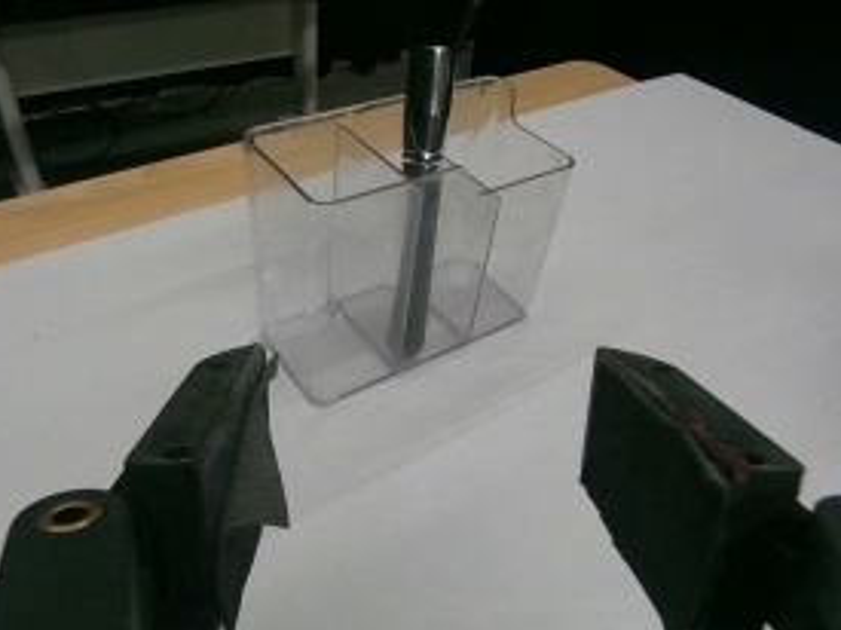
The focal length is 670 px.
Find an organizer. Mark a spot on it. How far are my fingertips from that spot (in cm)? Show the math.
Where the fingertips would meet: at (421, 411), depth ≈ 11.4 cm
Organizer: at (362, 313), depth ≈ 26.5 cm
Ahead = object depth − fingertip depth = 26.5 − 11.4 = 15.1 cm
Right of the fingertips ≈ -1.1 cm
Down from the fingertips ≈ -2.9 cm
Straight-line distance = √(ahead² + right² + down²) = √(15.1² + (-1.1)² + (-2.9)²) = 15.4 cm
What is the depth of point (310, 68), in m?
1.704
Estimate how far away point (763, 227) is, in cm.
41.6
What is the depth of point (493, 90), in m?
0.298
